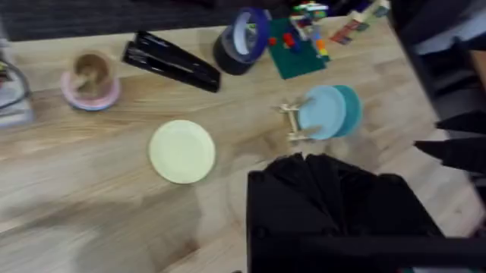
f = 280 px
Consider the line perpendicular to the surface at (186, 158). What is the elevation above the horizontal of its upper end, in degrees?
90
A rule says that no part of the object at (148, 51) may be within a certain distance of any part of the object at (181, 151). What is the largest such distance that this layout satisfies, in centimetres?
8
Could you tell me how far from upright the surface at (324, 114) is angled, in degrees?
8
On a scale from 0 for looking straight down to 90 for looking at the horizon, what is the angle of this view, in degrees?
34
